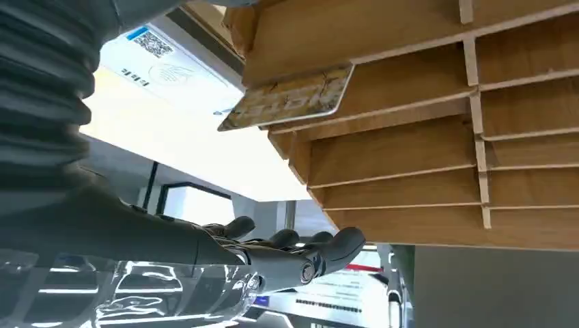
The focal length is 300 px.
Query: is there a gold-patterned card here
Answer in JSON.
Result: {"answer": true}
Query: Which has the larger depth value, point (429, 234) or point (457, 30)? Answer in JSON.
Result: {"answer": "point (429, 234)"}
